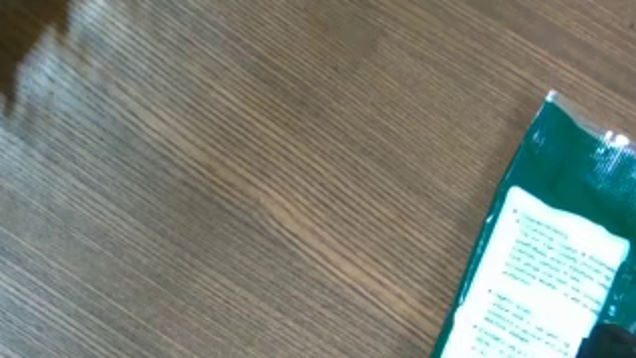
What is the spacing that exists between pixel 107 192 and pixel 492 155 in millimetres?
165

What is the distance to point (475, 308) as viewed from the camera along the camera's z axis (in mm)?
268

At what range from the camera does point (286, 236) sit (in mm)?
272

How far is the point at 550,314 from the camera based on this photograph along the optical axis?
27.3 cm

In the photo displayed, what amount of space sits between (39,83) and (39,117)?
0.049 feet

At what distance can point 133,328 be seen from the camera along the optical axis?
0.838 ft

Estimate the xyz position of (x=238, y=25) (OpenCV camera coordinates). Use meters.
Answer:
(-0.035, -0.068, 0.281)

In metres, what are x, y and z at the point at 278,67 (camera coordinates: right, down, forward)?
(-0.018, -0.049, 0.282)

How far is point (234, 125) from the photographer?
274mm

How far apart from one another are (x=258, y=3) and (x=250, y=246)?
107mm

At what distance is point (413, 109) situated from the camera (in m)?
0.29

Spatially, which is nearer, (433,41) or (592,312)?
(592,312)

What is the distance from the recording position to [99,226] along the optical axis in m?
0.26

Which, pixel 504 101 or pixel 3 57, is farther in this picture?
pixel 504 101

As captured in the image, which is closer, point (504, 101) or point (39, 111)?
point (39, 111)

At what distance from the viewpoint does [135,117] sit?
268 mm

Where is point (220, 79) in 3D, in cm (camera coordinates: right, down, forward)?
(-4.2, -4.3, 27.6)

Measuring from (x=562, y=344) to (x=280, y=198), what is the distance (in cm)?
12.4

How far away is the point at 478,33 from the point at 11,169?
0.21 m

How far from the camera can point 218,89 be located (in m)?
0.28

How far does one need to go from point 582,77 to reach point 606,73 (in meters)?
0.01
